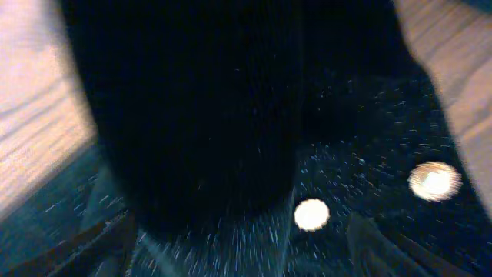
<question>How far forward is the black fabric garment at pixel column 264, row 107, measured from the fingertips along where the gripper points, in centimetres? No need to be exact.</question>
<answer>10 centimetres.</answer>
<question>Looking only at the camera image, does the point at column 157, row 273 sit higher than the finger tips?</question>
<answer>No.</answer>
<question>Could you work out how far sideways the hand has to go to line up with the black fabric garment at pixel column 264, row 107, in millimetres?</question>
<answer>Right by 14 millimetres.</answer>
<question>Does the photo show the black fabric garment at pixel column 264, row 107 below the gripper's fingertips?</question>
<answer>No.</answer>
